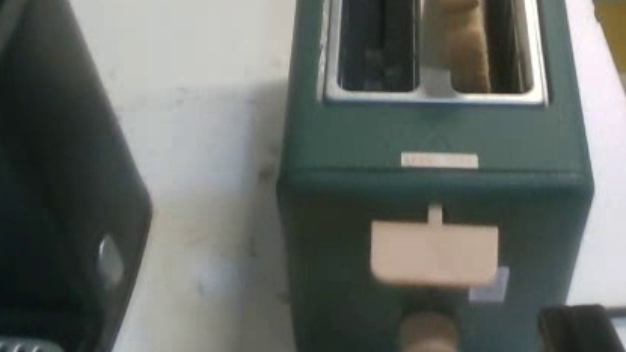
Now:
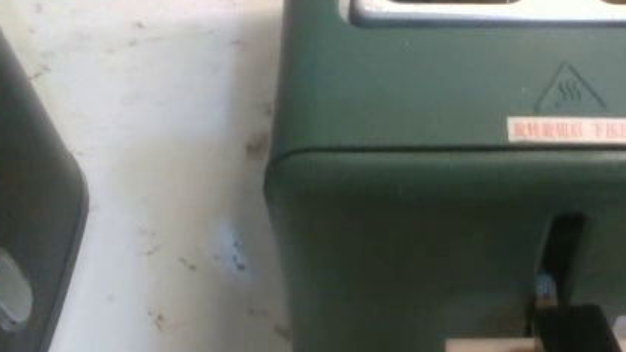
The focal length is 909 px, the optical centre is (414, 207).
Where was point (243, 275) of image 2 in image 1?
[255, 261]
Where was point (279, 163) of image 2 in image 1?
[285, 177]
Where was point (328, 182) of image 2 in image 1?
[308, 186]
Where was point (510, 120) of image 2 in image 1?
[402, 153]
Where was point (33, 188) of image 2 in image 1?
[123, 198]
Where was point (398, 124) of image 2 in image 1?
[345, 156]
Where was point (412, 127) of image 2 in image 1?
[352, 158]
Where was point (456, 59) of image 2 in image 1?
[377, 123]
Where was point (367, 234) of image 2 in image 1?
[329, 215]
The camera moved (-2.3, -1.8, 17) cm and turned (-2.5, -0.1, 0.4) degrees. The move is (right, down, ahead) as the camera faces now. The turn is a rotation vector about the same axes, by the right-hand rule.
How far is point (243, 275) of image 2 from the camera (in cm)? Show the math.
Match in image 1: (255, 261)
Lens distortion: small
Corrected for the turn = (255, 261) rotated by (2.5, 0.1, -0.4) degrees = (257, 222)
Disparity in y = 222 - 275 = -53 px
Pixels from centre = 222 - 207 = 15 px
Depth = (focal length * move down - pixels from centre * move ahead) / disparity = (909 * (-1.8) - 15 * 17) / (-53) = (-1636.2 - 255) / (-53) = -1891.2 / (-53) = 35.7 cm
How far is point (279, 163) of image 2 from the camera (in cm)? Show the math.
Match in image 1: (285, 177)
Lens distortion: small
Corrected for the turn = (285, 177) rotated by (2.5, 0.1, -0.4) degrees = (286, 138)
Disparity in y = 138 - 163 = -25 px
Pixels from centre = 138 - 207 = -69 px
Depth = (focal length * move down - pixels from centre * move ahead) / disparity = (909 * (-1.8) - (-69) * 17) / (-25) = (-1636.2 - (-1173)) / (-25) = -463.2 / (-25) = 18.5 cm
